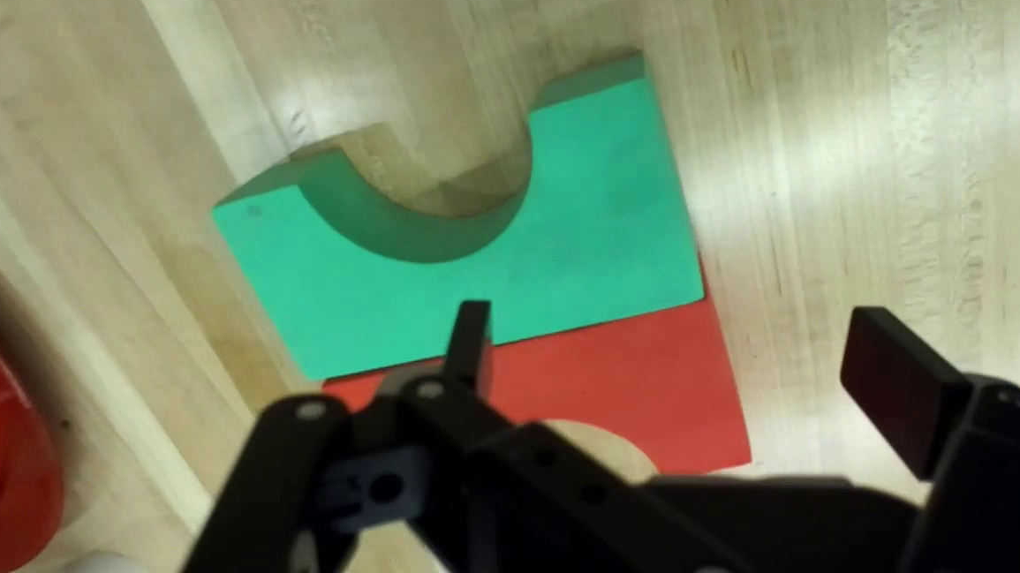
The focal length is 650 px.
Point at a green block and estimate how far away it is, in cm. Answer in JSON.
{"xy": [577, 256], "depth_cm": 21.0}
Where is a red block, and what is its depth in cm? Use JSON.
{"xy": [628, 375], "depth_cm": 22.8}
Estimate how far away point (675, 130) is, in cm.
22.2
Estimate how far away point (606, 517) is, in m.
0.078
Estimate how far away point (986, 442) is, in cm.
9.5
